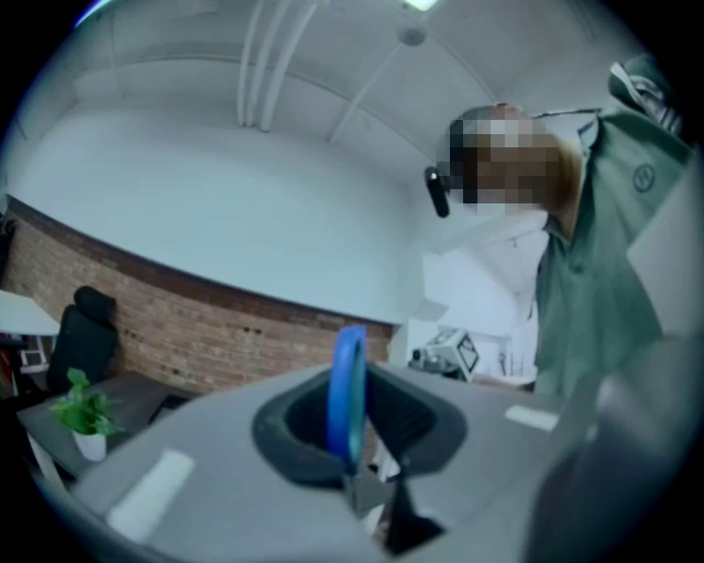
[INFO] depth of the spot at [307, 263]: 0.99 metres
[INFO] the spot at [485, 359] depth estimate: 2.09 metres
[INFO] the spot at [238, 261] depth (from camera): 0.79 metres
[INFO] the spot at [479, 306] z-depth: 2.12 metres
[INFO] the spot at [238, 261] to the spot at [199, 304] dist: 0.34 metres
